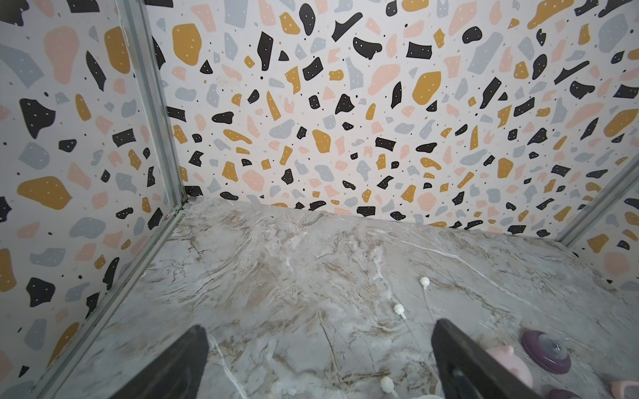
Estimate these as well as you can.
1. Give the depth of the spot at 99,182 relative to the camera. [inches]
Approximately 15.9 inches
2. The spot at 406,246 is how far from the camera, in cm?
Approximately 57.5 centimetres
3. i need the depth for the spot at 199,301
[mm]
Approximately 383 millimetres
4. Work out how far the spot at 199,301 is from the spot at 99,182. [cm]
Approximately 27.4 centimetres
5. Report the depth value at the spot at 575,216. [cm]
Approximately 68.1 centimetres
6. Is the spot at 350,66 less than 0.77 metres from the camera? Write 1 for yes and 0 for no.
1
